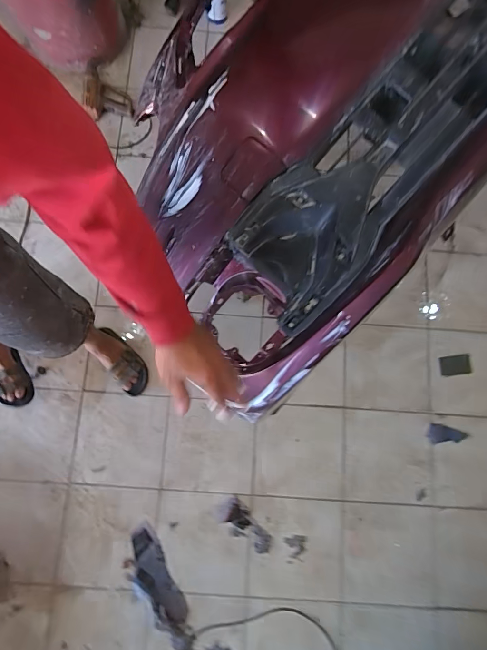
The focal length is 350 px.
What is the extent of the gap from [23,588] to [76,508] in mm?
276

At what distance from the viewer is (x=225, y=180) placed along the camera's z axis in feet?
1.718

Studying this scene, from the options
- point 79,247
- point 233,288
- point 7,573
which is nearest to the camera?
point 79,247

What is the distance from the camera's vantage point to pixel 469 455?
117.5 centimetres

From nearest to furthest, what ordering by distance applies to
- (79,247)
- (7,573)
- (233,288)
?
(79,247)
(233,288)
(7,573)

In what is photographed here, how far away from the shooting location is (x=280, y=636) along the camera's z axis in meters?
1.067

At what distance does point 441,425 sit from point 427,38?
3.660 feet

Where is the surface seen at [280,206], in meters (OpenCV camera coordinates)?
(0.054, -0.175, 0.516)

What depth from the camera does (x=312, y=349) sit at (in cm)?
52.2

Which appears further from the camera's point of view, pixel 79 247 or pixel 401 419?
pixel 401 419

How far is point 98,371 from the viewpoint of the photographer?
1195mm

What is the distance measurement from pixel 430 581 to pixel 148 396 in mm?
1083

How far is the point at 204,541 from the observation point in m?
1.108

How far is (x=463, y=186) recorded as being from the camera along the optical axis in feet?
1.488

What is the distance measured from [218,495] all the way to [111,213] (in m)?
1.028

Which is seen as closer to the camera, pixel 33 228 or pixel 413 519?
pixel 413 519

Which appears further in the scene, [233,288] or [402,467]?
[402,467]

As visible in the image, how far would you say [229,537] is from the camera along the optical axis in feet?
3.651

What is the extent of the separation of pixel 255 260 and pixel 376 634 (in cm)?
121.4

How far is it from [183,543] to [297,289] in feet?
3.180

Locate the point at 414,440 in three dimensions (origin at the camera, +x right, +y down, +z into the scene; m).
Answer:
(0.575, 0.388, 1.175)

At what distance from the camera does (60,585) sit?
3.603ft

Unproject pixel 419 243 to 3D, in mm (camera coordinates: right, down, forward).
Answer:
(226, -104, 447)
